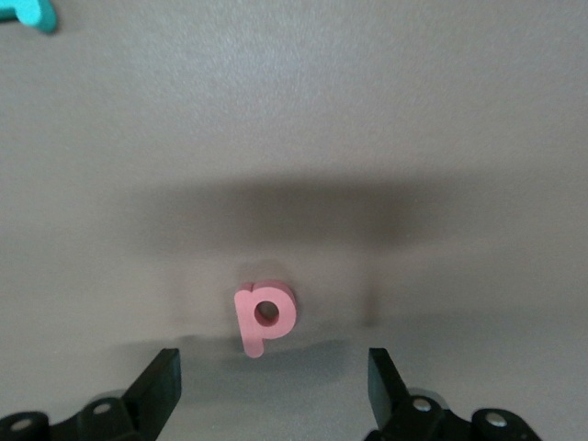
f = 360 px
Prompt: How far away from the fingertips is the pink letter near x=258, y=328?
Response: It measures 2.2 cm.

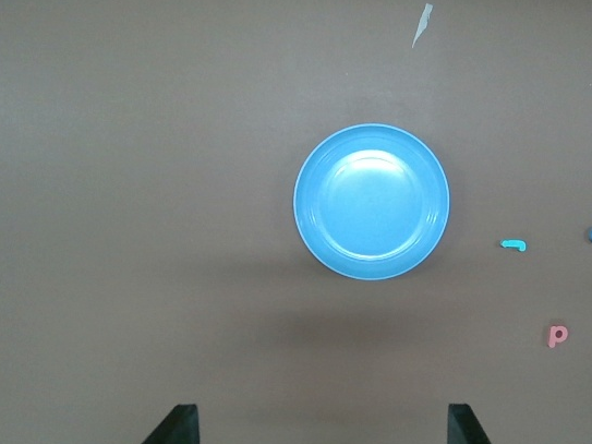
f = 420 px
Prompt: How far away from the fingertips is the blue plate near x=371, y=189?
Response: It measures 41.0 cm.

